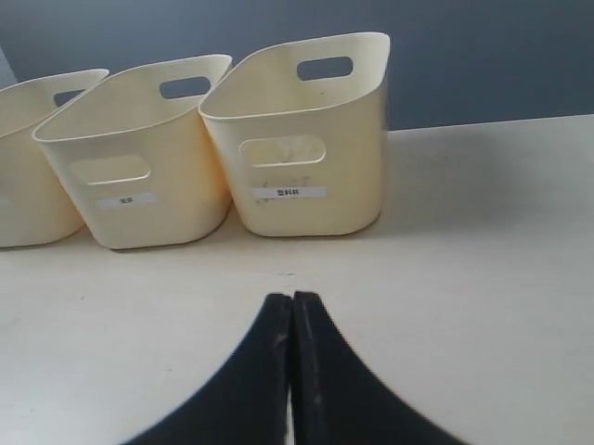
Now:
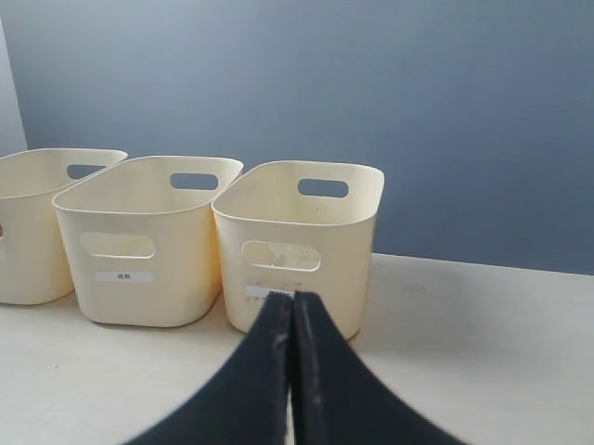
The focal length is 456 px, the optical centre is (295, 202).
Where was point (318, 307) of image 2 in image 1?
on the gripper
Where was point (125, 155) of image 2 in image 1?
[107, 72]
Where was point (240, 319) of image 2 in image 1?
[255, 223]
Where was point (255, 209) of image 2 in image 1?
[252, 105]
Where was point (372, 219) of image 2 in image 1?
[378, 91]
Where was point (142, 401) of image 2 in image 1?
[170, 318]
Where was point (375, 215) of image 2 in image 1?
[381, 87]
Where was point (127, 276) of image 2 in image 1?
[130, 200]
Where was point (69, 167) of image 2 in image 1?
[55, 96]
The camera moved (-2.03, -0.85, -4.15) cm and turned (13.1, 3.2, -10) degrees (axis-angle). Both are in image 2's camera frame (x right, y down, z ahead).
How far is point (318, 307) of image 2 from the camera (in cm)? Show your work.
Same point in image 1: it moves with the camera, so can't triangulate
Estimated depth ≈ 10.7 cm
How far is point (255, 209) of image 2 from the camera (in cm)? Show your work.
Same point in image 1: (252, 105)
Lens distortion: small
Corrected for the turn = (252, 105) rotated by (-13.1, -3.2, 10) degrees = (236, 202)
Disparity in x = 236 - 255 = -19 px
Pixels from centre = 236 - 295 = -59 px
Depth = (focal length × move right - pixels from centre × move ahead) / disparity = (456 × (-2.03) - (-59) × (-4.15)) / (-19) = (-925.68 - 244.85) / (-19) = -1170.53 / (-19) = 61.6 cm
